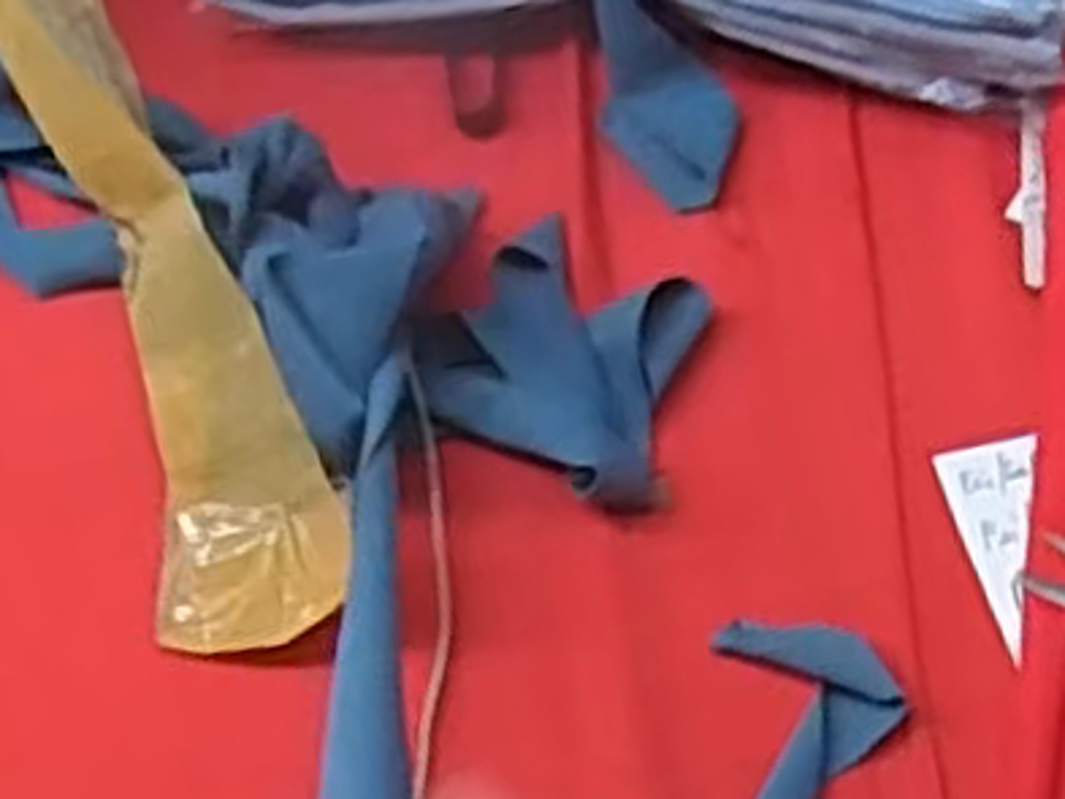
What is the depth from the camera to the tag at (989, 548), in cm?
50.0
